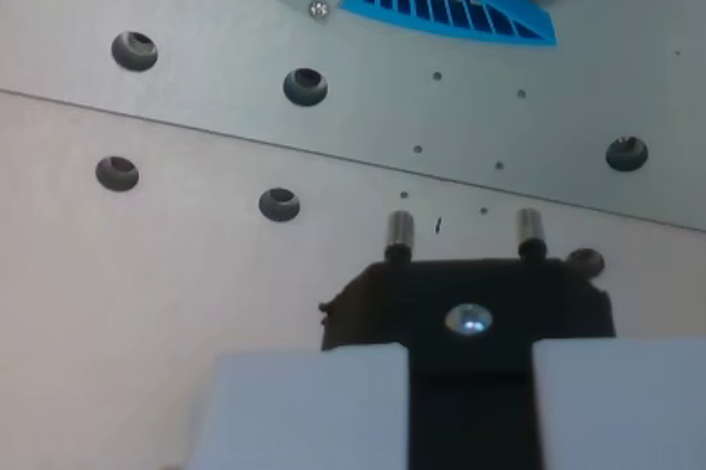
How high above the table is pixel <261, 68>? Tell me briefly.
It's 0.0in up.
